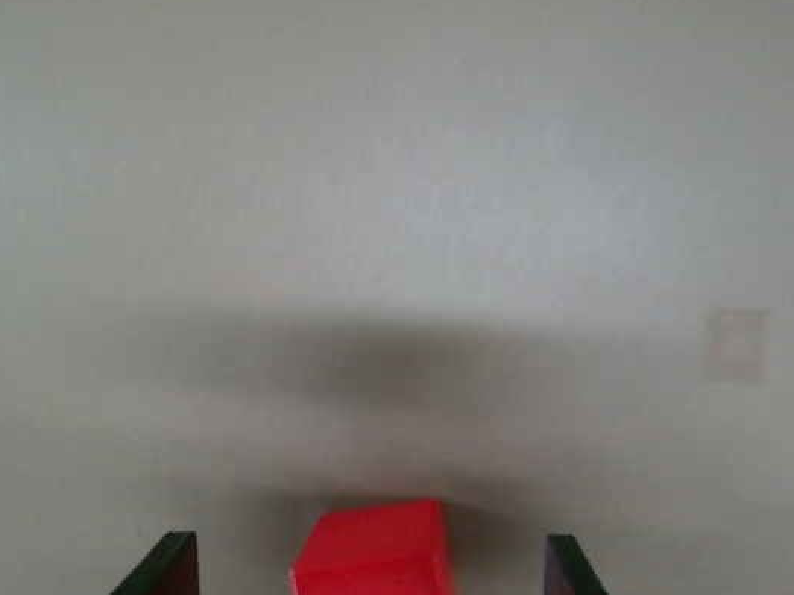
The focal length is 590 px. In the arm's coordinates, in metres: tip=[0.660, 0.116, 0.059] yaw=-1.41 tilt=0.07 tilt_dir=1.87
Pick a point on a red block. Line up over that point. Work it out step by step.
Red block: at (369, 572)
Spot straight below the gripper: (396, 461)
Error right in the image ≈ -0.004 m
Error up in the image ≈ -0.020 m
Image right, in the arm's axes = (cos(yaw), sin(yaw)) = (cos(-1.41), sin(-1.41)) = (0.160, -0.987)
Image up, in the arm's axes = (-sin(yaw), cos(yaw)) = (0.987, 0.160)
Move = error right × image right + error up × image up = -0.004 × (0.160, -0.987) + (-0.020) × (0.987, 0.160) = (-0.020, 0.001) m
Goal = tip + move = (0.660, 0.116) + (-0.020, 0.001) = (0.640, 0.117) m
Length of the move = √((-0.020)² + 0.001²) = 0.02002 m
Lined up before moving (within 0.02 m)? 0.02002 ≥ 0.02, so no
